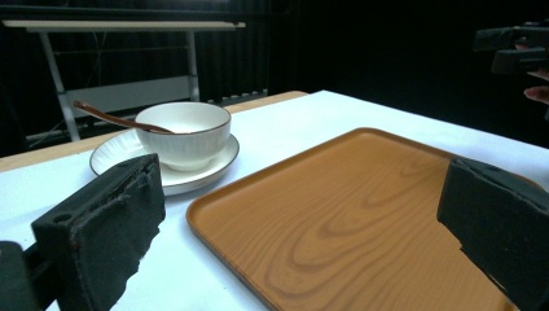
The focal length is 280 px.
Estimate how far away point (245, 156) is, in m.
0.418
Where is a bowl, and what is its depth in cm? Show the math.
Pixel: (185, 149)
Edges: (137, 136), (228, 136)
Size in the image = 228 − 137 = 91 px
True size ≈ 10.2 cm
Depth = focal length × true size ÷ size in the image = 280 × 10.2 ÷ 91 = 31.4 cm
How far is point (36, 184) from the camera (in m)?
0.330
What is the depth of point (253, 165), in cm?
39.6
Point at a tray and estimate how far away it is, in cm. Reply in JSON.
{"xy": [323, 230], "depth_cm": 28.0}
